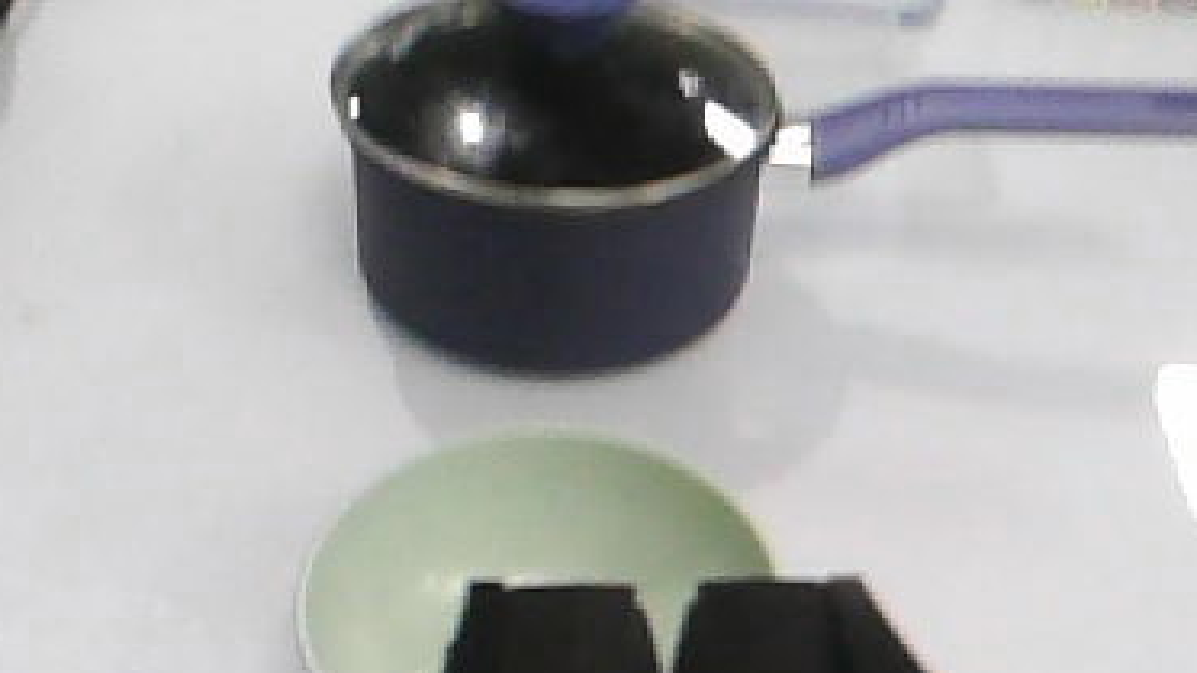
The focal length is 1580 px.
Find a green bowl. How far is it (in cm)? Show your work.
Location: (513, 510)
Endpoints: (303, 640), (728, 500)
Size in the image = sqrt((728 - 303)^2 + (640 - 500)^2) = 447 px
Actual size ≈ 13.2 cm
Distance = focal length * actual size / size in the image = 1580 * 13.2 / 447 = 46.7 cm
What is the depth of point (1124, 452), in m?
0.600
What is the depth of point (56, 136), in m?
0.727
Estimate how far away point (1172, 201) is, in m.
0.750
